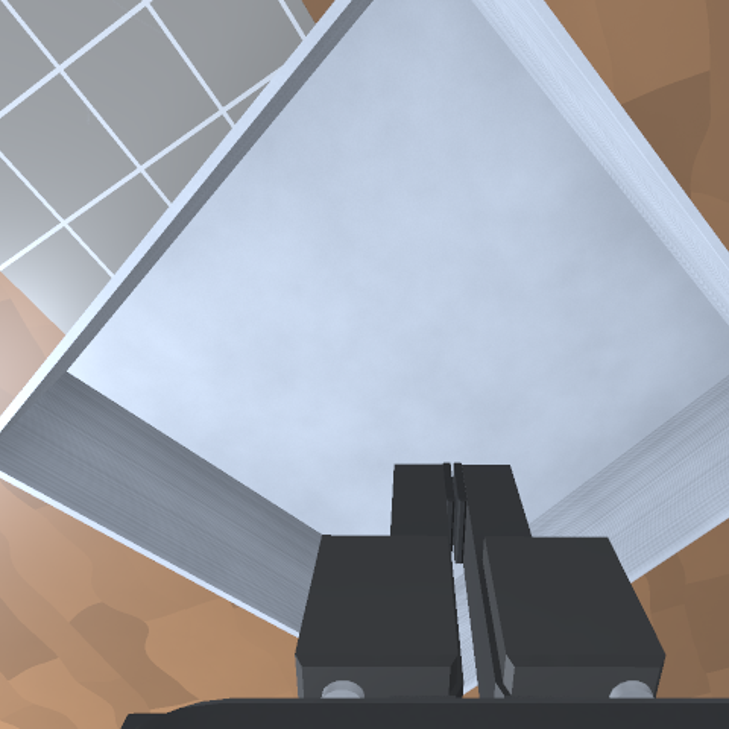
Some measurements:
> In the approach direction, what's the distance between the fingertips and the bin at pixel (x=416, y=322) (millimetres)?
The bin at pixel (x=416, y=322) is 199 mm ahead.
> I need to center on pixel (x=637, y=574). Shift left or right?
Should be right.
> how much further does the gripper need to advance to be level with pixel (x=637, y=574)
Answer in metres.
That'd be 0.139 m.
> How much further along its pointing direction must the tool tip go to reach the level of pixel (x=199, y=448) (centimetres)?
20.0 cm.
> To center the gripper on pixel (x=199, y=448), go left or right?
Pretty sure it's left.
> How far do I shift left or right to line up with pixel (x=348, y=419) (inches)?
It's 1.9 in to the left.
